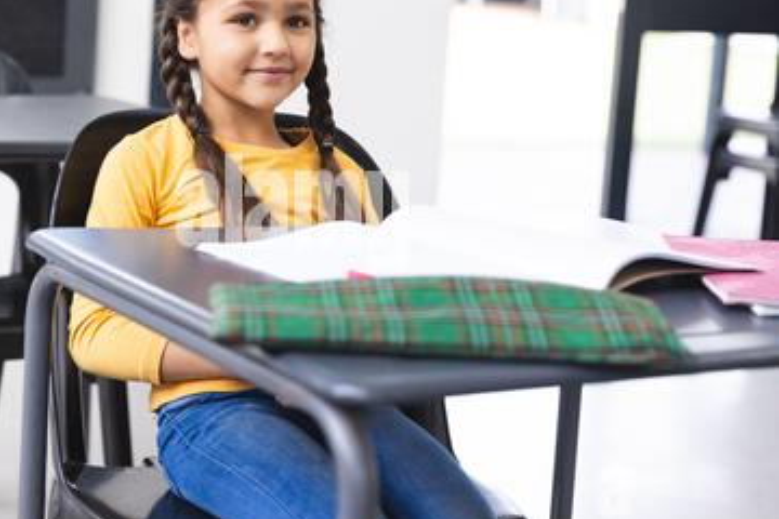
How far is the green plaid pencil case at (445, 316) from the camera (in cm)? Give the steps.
Edges: (209, 307), (673, 328)
True span ≈ 33.6 cm
Span in the image = √((673 - 209)² + (328 - 307)²) = 464 px
Focal length ≈ 2410 px
Depth = focal length · true span / span in the image = 2410 · 33.6 / 464 = 174.5 cm
